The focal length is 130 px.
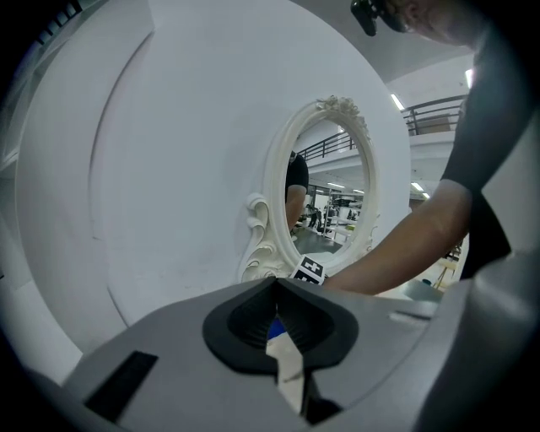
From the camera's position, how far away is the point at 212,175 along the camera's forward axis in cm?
31.3

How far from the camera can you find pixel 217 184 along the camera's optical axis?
0.321m

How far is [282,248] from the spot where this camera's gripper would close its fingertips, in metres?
0.262

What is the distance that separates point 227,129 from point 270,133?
12.3 centimetres

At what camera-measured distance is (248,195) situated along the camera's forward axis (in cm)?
35.2

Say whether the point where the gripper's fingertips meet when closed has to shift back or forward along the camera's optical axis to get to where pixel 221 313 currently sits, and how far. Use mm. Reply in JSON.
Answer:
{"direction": "back", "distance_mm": 55}

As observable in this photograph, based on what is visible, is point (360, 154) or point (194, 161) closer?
point (194, 161)

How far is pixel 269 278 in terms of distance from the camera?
0.332 ft

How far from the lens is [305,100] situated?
33.1 centimetres

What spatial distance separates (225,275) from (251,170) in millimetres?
330

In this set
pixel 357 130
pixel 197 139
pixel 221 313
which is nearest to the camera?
pixel 221 313

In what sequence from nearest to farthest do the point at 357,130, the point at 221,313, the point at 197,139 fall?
the point at 221,313, the point at 197,139, the point at 357,130

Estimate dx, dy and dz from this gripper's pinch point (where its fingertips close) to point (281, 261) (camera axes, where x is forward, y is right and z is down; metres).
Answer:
(0.273, 0.019, 0.089)

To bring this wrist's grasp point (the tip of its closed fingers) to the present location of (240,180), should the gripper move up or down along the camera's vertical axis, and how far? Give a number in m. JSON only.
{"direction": "up", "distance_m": 0.148}

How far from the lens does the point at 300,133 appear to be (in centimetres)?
34.5

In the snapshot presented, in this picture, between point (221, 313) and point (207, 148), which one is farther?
point (207, 148)

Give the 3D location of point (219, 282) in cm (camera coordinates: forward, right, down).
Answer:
(36.6, -17.0, 21.5)

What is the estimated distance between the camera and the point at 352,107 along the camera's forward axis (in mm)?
353

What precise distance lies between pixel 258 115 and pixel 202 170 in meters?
0.227

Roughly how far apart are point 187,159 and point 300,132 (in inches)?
12.90

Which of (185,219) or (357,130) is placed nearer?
(185,219)

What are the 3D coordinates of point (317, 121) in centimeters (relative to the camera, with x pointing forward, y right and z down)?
(36.9, 15.6, -32.4)

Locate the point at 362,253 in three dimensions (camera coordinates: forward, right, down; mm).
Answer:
(548, 449, 191)

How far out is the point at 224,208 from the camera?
13.29 inches

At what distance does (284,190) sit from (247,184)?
104 mm

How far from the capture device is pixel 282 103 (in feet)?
1.063

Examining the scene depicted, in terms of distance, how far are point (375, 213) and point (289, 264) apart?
49.1cm
